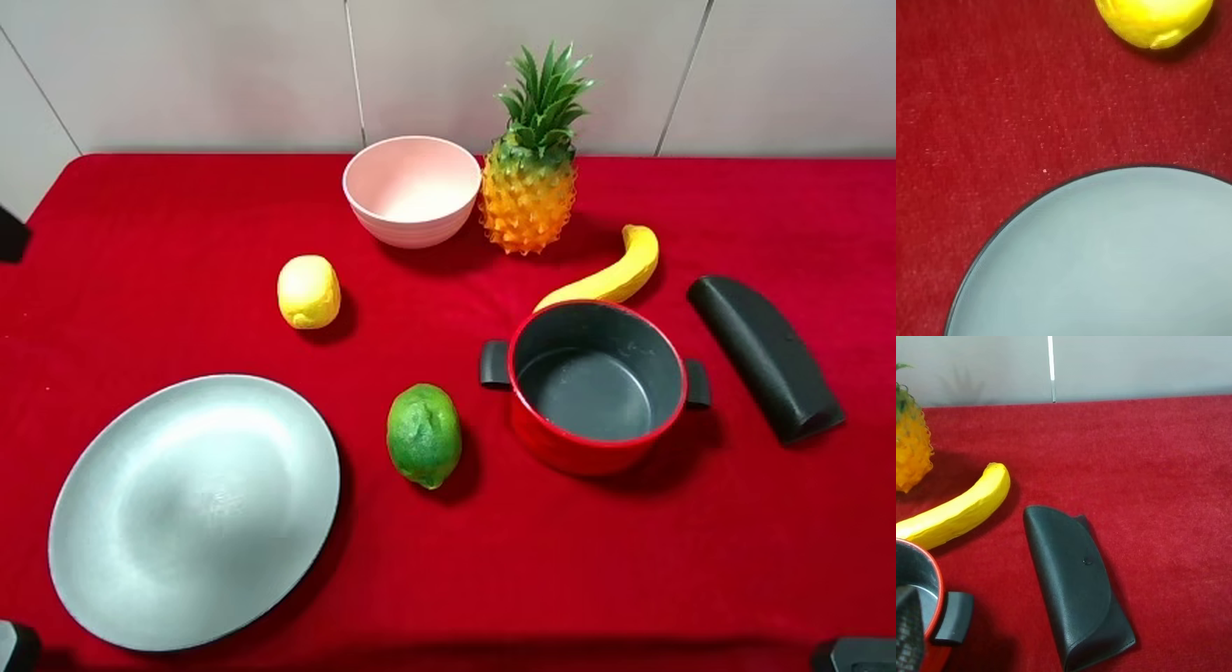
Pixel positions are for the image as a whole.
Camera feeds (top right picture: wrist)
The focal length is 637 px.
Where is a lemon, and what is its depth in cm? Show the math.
Pixel: (1154, 2)
Edges: (1098, 8), (1210, 8)
Apparent size = 1210 - 1098 = 112 px
Actual size ≈ 6.0 cm
Depth = focal length × actual size / apparent size = 637 × 6.0 / 112 = 34.1 cm
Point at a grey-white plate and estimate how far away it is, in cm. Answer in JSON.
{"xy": [1143, 323], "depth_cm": 35.4}
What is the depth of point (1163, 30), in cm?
34.0
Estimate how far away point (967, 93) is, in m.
0.368
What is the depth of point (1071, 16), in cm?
37.7
